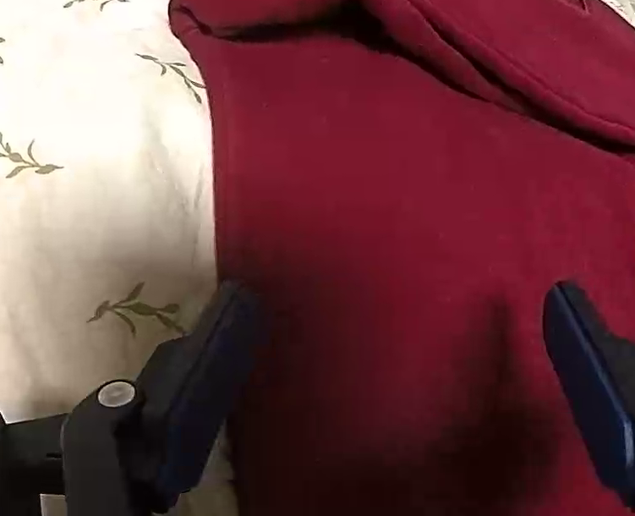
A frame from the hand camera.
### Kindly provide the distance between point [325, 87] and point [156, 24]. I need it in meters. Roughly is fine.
0.06 m

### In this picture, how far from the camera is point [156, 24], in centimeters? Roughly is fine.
16 cm

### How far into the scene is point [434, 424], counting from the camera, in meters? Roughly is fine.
0.13 m

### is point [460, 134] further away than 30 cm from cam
no

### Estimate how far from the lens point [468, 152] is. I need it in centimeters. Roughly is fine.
17 cm

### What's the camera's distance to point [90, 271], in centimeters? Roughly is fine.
12 cm

